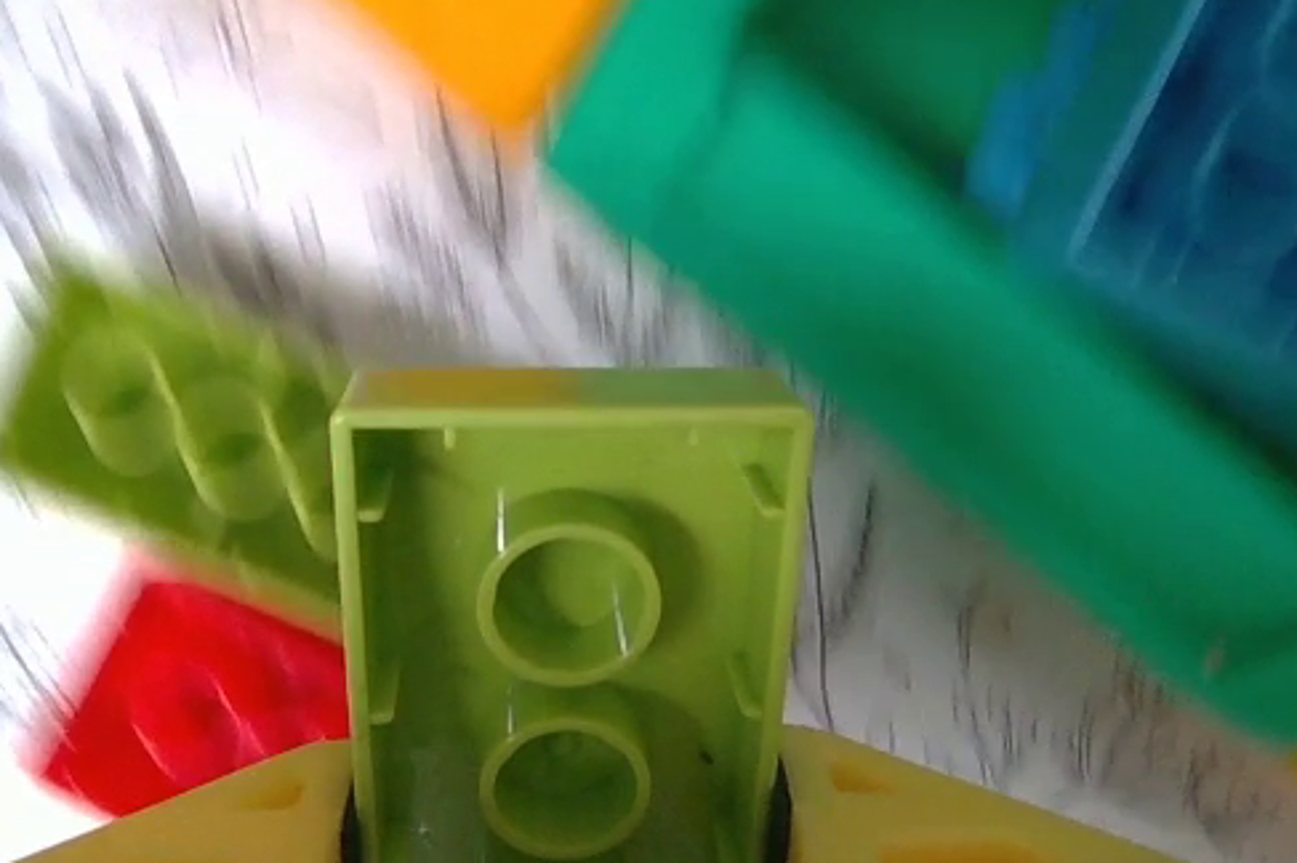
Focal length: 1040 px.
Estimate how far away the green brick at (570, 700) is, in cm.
7.5
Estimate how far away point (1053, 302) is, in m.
0.12
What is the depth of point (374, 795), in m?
0.08
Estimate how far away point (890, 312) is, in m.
0.12
